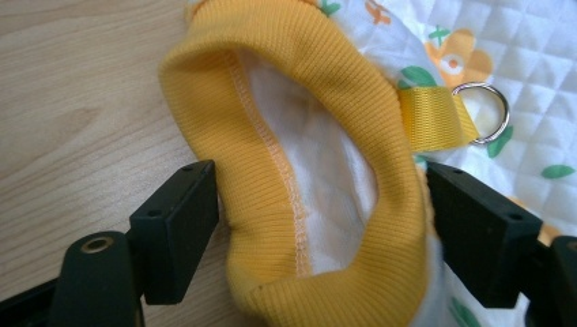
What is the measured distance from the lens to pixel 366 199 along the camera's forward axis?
0.291 feet

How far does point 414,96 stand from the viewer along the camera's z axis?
3.50 inches

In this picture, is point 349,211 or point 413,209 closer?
point 413,209

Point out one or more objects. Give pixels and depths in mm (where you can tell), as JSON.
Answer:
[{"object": "metal ring", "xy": [486, 112]}, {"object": "yellow ribbed cuff", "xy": [300, 205], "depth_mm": 100}]

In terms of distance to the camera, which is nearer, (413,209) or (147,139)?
(413,209)

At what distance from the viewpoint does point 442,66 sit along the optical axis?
0.398 feet

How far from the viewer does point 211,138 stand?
0.333 feet

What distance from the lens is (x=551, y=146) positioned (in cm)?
10.2

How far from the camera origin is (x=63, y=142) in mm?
113

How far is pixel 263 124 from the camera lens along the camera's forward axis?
0.340 ft

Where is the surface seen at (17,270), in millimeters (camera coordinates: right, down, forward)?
(-90, 35, 97)

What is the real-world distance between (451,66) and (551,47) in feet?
0.10

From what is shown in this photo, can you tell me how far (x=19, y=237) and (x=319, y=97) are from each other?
112 millimetres

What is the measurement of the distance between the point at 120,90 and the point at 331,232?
102 mm

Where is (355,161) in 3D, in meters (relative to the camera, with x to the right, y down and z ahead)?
(0.021, -0.001, 0.091)

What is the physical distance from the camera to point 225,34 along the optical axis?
7.7cm

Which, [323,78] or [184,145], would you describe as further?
[184,145]

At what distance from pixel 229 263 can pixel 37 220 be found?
73mm
